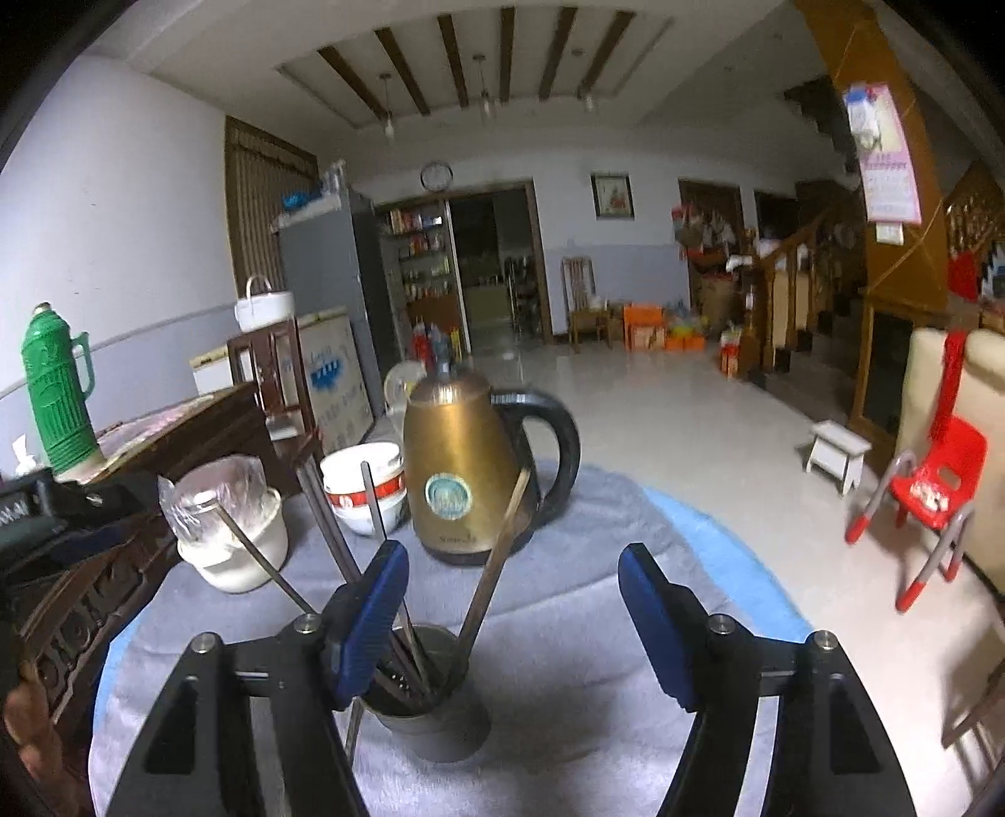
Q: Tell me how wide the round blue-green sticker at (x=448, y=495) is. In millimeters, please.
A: about 54 millimeters
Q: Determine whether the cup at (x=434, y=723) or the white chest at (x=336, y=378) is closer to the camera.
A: the cup
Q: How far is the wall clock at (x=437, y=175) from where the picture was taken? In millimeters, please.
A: about 3644 millimeters
